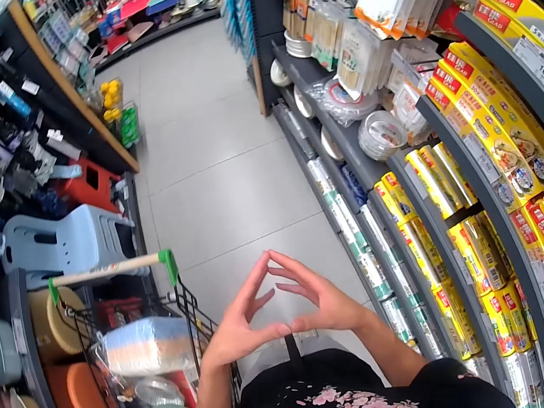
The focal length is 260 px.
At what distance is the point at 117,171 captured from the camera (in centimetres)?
160.5

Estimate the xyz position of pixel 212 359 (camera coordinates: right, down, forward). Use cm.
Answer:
(-8.8, 20.9, 30.8)

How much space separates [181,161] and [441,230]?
5.826ft

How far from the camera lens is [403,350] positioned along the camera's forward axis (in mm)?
332

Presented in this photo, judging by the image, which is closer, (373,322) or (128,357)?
(373,322)

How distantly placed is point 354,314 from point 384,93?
99.8 cm

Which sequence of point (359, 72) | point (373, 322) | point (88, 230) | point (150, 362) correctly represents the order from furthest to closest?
1. point (88, 230)
2. point (359, 72)
3. point (150, 362)
4. point (373, 322)

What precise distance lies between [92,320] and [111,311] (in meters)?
0.20

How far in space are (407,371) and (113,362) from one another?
0.82 meters

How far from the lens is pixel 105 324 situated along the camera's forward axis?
2.922ft

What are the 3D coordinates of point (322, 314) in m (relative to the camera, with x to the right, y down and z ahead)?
(0.062, 0.143, 0.316)

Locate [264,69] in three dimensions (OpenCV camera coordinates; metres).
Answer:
(-0.072, -0.818, 1.469)

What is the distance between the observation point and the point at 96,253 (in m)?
0.96

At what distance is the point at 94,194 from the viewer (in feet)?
4.05

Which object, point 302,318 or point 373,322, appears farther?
point 373,322

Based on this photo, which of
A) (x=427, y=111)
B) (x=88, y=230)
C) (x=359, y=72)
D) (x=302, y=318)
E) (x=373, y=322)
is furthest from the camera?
(x=88, y=230)

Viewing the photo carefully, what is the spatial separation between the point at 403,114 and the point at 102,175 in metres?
1.62

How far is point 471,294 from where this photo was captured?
514 mm

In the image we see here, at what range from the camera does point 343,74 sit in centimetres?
85.4

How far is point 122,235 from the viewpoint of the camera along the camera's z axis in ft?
4.28

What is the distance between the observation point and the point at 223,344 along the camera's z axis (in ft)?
1.01

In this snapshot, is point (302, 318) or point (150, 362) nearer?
point (302, 318)

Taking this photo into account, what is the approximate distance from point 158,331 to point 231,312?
1.245ft
